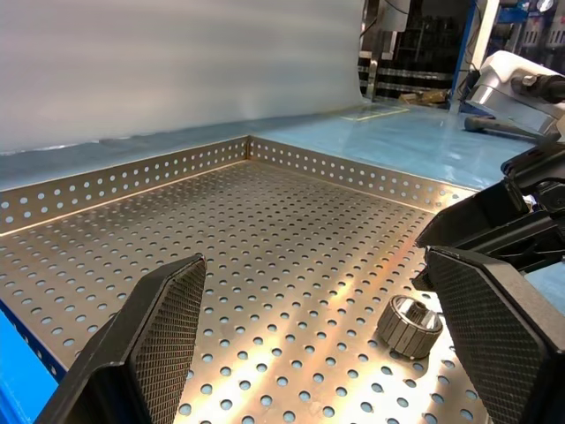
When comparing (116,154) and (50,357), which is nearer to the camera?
(50,357)

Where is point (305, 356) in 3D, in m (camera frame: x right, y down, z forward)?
(0.013, 0.085, 0.212)

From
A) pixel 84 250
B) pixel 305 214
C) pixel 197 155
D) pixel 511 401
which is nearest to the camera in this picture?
pixel 511 401

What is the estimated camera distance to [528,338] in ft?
0.206

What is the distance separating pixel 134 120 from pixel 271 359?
56.7 cm

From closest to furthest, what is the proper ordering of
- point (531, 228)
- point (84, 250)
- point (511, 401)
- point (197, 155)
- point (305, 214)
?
point (511, 401), point (531, 228), point (84, 250), point (305, 214), point (197, 155)

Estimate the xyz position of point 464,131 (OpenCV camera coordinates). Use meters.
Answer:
(0.511, -0.243, 0.971)

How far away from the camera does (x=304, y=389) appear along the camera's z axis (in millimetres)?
192

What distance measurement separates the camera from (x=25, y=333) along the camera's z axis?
198 millimetres

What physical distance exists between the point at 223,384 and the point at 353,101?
114.1cm

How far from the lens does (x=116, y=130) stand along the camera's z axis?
2.010 feet

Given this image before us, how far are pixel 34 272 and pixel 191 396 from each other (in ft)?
0.573

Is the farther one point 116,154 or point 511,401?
point 116,154

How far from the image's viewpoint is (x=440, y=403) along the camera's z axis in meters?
0.192

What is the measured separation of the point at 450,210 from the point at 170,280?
0.754 ft

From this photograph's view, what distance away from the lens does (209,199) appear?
16.17 inches

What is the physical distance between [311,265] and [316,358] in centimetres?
10.0

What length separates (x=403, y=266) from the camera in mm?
312

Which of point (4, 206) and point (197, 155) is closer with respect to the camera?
point (4, 206)

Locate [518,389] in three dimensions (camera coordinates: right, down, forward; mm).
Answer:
(45, 33, 65)

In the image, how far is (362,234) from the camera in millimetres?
358

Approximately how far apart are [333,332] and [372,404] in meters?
0.053

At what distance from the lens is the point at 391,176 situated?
0.449 metres
